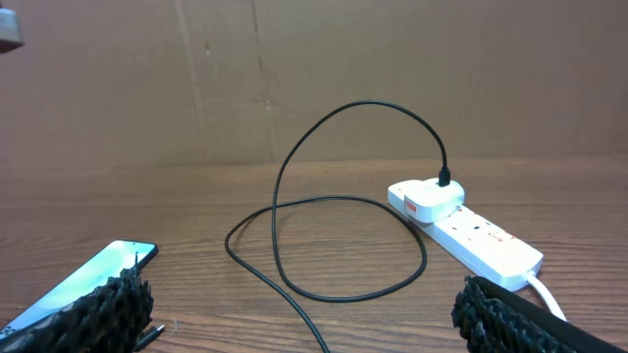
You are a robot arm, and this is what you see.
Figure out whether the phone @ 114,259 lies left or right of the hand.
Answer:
left
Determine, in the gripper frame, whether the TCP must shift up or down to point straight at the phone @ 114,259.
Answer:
down
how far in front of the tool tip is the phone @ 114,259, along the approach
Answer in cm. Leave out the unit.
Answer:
24.7
